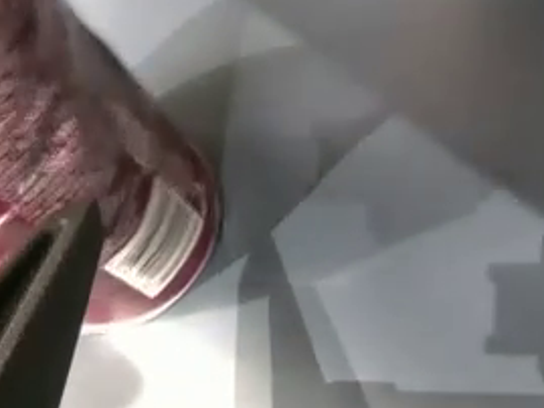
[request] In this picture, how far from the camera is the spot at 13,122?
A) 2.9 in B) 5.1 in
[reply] B)
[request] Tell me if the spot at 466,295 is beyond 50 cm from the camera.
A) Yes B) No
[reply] B)
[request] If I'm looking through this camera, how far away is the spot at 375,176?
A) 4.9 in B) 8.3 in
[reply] B)
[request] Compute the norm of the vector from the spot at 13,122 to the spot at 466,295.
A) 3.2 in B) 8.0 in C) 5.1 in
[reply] C)
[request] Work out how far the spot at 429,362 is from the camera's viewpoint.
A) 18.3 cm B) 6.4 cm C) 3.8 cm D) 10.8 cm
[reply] A)
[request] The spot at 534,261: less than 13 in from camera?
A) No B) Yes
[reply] B)
